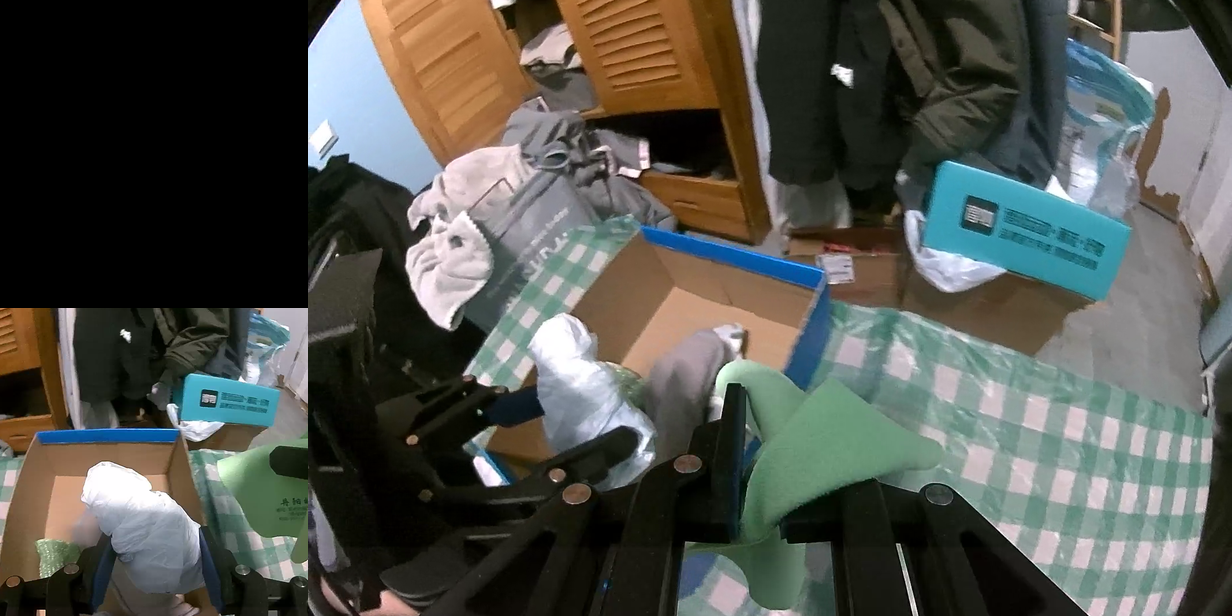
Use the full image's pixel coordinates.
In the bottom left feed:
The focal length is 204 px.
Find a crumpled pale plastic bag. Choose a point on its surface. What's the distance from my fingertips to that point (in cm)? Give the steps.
Where the fingertips would meet: pixel (155, 530), depth ≈ 13.1 cm
Crumpled pale plastic bag: pixel (147, 519), depth ≈ 9.3 cm
Ahead = object depth - fingertip depth = 9.3 - 13.1 = -3.8 cm
Right of the fingertips ≈ -0.3 cm
Down from the fingertips ≈ -1.5 cm
Distance = sqrt(ahead^2 + right^2 + down^2) = sqrt((-3.8)^2 + (-0.3)^2 + (-1.5)^2) = 4.1 cm
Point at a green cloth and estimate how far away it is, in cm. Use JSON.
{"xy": [273, 492], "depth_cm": 13.5}
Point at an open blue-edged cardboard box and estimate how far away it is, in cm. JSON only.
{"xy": [107, 437], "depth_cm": 29.3}
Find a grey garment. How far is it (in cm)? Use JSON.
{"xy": [150, 612], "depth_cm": 18.6}
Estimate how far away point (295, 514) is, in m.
0.13
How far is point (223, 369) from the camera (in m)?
0.54
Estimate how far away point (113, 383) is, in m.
0.52
